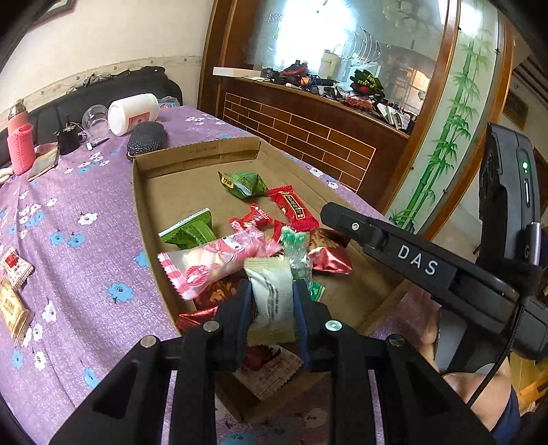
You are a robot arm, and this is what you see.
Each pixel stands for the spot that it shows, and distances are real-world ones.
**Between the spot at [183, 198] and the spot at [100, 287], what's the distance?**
Roughly 14.2 centimetres.

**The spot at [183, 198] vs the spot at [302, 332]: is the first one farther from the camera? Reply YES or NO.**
YES.

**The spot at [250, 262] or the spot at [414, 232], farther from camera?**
The spot at [414, 232].

